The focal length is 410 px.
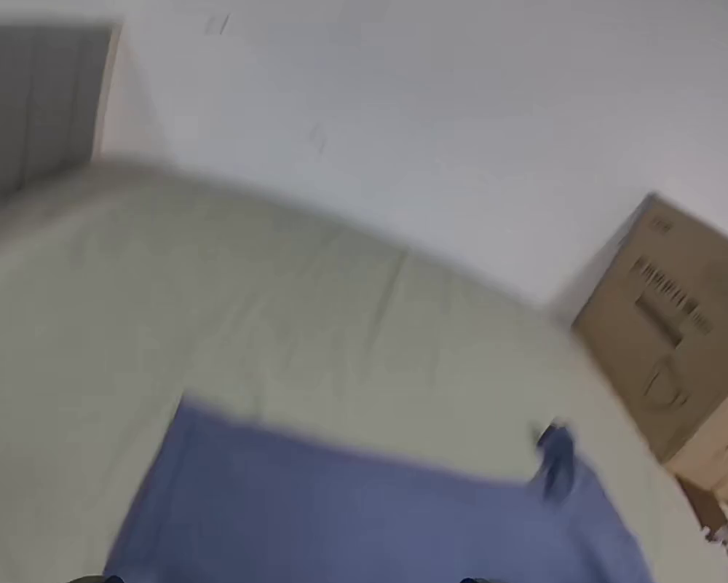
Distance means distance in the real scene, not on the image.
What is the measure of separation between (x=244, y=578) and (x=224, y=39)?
1117 mm

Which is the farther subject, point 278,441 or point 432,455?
point 432,455

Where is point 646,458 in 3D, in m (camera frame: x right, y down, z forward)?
(0.621, 0.303, 0.714)

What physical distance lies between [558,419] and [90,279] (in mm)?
763

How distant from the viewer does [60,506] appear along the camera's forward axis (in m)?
0.219

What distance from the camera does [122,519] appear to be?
9.26 inches

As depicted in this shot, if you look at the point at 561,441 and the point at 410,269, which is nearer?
the point at 561,441

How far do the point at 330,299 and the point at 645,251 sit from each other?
96.3cm

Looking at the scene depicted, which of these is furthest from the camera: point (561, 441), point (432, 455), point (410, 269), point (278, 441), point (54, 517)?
point (410, 269)

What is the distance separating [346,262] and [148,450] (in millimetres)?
586

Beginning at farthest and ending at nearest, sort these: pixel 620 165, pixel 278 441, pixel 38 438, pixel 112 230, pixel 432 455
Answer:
pixel 620 165 > pixel 112 230 > pixel 432 455 > pixel 278 441 > pixel 38 438

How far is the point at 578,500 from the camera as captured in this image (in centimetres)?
46.9

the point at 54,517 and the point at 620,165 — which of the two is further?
the point at 620,165

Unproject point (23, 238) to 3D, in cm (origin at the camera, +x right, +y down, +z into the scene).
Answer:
(-51.7, -11.8, 50.3)

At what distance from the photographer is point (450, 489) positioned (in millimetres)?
406

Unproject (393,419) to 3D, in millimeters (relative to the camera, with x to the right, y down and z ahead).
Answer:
(37, 148, 469)

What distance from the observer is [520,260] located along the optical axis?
1.185 meters

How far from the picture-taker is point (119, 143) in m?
0.999

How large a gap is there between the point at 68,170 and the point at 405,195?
856mm

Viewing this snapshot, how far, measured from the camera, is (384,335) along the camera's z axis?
2.080 ft

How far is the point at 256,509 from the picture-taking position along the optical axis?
29.6cm

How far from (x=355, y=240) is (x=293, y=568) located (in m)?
0.799

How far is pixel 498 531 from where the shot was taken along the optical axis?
1.245ft
